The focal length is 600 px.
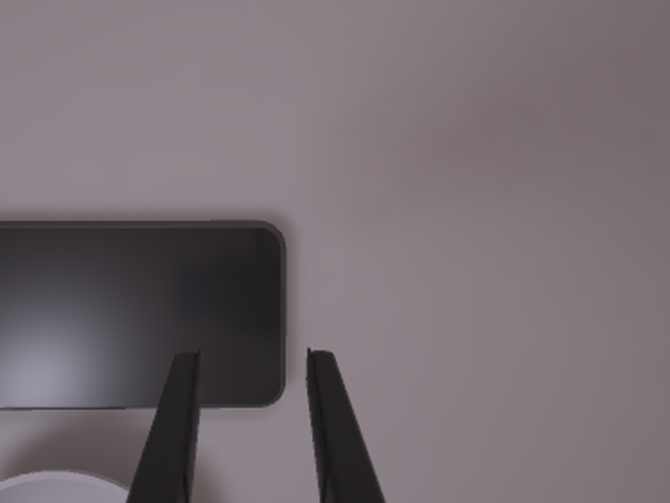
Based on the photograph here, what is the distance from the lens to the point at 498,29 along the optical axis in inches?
9.12

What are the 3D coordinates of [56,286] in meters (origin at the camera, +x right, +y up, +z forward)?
(-0.106, -0.013, 0.219)

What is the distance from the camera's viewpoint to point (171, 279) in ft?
0.735

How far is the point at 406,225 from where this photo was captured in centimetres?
24.0

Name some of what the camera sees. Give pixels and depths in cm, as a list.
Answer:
- phone [81,313]: 22.2 cm

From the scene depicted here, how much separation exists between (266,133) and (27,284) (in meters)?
0.107

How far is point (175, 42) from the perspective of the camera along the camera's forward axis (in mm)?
218

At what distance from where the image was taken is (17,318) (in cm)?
21.9

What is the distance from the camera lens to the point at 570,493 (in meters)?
0.269

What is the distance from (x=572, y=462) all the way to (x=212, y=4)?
0.236 meters

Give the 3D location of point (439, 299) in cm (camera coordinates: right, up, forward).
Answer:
(4.1, -1.9, 24.7)

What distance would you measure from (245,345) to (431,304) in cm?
7.7

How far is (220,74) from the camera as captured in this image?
22.1 centimetres

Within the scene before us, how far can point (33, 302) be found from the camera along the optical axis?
0.219 m
